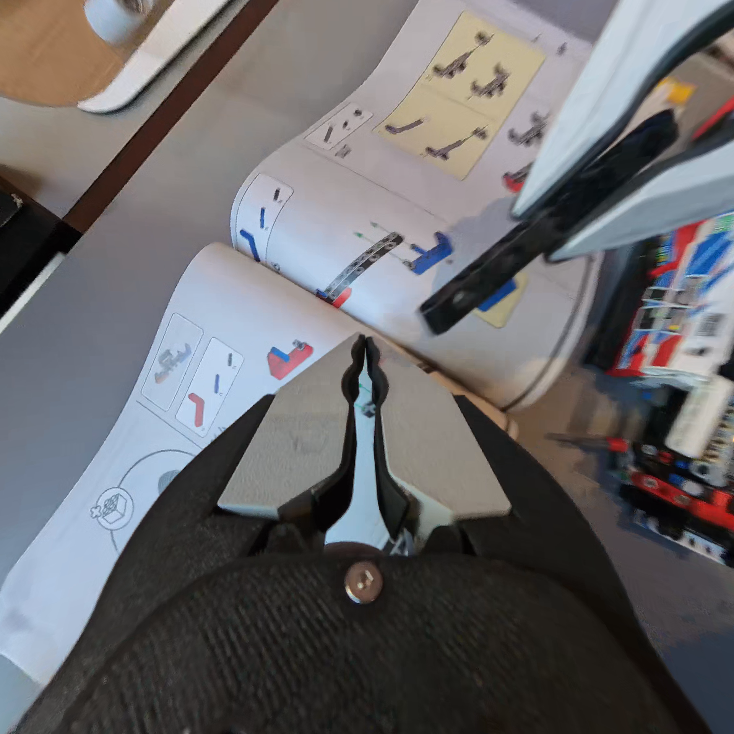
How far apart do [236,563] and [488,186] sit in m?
0.231

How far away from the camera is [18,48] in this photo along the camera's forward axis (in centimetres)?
13.7

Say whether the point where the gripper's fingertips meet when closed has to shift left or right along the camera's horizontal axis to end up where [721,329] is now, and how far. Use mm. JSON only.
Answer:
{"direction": "right", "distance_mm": 162}

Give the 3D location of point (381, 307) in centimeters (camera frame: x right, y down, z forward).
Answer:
(0.8, -3.2, 16.5)

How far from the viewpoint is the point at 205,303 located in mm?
158

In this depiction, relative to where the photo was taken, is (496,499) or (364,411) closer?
(496,499)

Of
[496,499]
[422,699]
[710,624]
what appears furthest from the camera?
[710,624]

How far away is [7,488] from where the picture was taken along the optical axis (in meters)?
0.191

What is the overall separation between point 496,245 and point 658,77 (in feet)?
0.137

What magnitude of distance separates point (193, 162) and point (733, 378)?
334 millimetres

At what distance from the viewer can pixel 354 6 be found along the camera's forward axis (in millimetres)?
228

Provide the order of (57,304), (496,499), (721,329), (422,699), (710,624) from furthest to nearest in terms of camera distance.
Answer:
1. (57,304)
2. (710,624)
3. (721,329)
4. (496,499)
5. (422,699)

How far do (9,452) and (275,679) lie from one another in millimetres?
263

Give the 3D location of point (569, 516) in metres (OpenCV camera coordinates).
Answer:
(0.041, 0.031, 0.063)

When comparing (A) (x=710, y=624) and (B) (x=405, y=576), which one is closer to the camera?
(B) (x=405, y=576)

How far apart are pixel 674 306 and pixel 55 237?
15.09 inches

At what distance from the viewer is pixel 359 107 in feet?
0.679

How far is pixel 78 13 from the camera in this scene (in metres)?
0.144

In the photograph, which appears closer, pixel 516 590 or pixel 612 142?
pixel 516 590

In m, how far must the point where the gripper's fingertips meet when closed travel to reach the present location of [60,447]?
0.206

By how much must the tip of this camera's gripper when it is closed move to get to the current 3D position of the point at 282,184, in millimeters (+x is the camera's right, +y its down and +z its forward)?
(-45, -84, 15)

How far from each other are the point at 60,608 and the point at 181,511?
20.6 centimetres

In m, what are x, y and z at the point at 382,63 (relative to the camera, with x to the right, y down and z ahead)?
(0.011, -0.213, 0.217)

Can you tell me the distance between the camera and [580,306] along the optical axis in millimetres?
161

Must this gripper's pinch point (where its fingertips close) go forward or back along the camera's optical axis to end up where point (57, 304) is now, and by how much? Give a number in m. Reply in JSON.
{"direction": "forward", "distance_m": 0.053}

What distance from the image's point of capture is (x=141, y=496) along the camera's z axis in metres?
0.176

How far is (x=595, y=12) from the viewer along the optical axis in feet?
0.718
